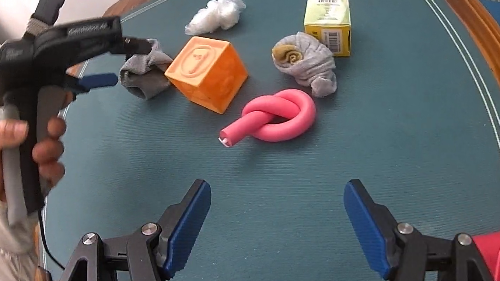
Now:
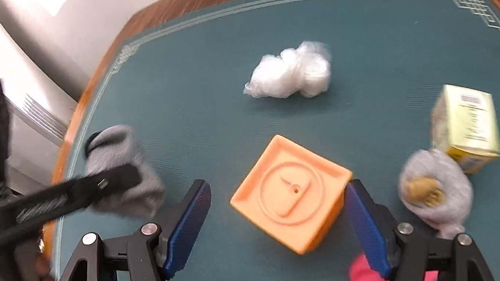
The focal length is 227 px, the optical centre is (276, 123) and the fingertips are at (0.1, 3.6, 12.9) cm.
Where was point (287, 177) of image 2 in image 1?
[196, 53]
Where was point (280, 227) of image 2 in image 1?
[189, 78]
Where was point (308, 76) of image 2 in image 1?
[223, 13]
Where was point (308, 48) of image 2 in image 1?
out of view
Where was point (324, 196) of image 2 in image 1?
[214, 57]
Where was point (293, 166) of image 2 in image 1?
[200, 48]
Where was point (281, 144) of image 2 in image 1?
[196, 40]
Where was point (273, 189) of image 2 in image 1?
[188, 61]
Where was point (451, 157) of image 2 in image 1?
[310, 34]
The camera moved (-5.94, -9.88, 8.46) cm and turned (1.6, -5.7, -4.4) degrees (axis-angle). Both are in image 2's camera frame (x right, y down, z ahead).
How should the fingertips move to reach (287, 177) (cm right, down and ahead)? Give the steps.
In image 1: (196, 53)
Lens distortion: too large to triangulate
Estimated depth ≈ 12.9 cm
Right of the camera = (x − centre x) × depth / focal length = (287 − 276) × 12.9 / 227 = 0.6 cm
Down from the camera = (y − centre y) × depth / focal length = (177 − 123) × 12.9 / 227 = 3.1 cm
Offset = (right, down, depth) − fingertips = (0.6, 3.1, 12.9) − (0.1, 3.6, 12.9) = (0.5, -0.5, 0.0) cm
Between the fingers? yes
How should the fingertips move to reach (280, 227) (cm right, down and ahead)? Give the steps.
In image 1: (189, 78)
Lens distortion: too large to triangulate
Estimated depth ≈ 11.7 cm
Right of the camera ≈ 0.2 cm
Down from the camera ≈ 5.8 cm
Offset = (right, down, depth) − fingertips = (0.2, 5.8, 11.7) − (0.1, 3.6, 12.9) = (0.1, 2.2, -1.2) cm
Between the fingers? no
